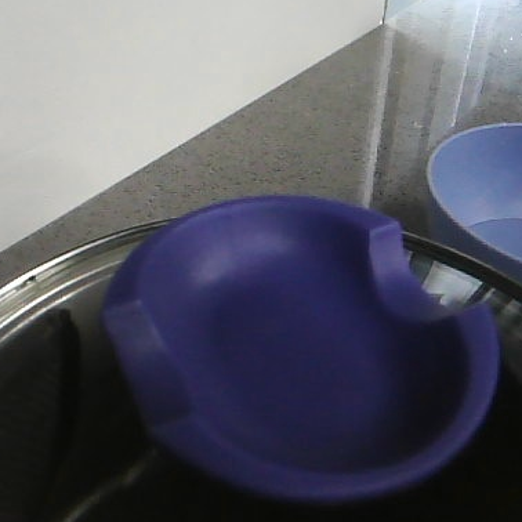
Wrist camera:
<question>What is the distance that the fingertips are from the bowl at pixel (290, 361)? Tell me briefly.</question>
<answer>The Euclidean distance from the gripper fingertips to the bowl at pixel (290, 361) is 10 mm.</answer>
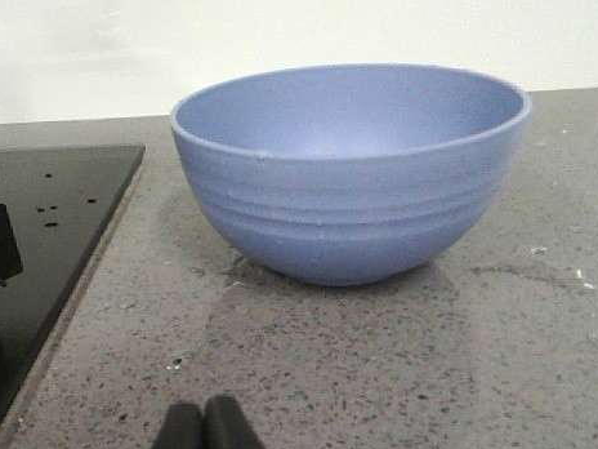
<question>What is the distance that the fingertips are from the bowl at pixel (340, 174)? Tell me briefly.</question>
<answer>The Euclidean distance from the gripper fingertips to the bowl at pixel (340, 174) is 125 mm.</answer>
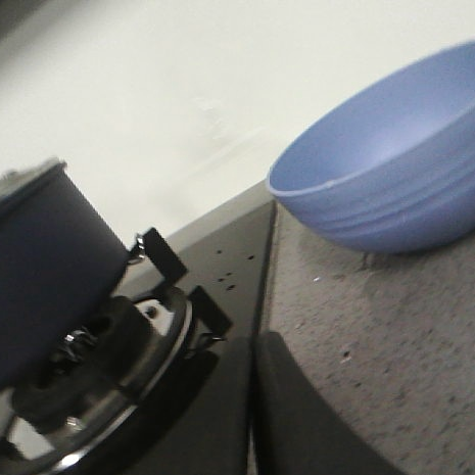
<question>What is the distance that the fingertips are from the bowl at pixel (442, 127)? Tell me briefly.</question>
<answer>The Euclidean distance from the gripper fingertips to the bowl at pixel (442, 127) is 137 mm.</answer>
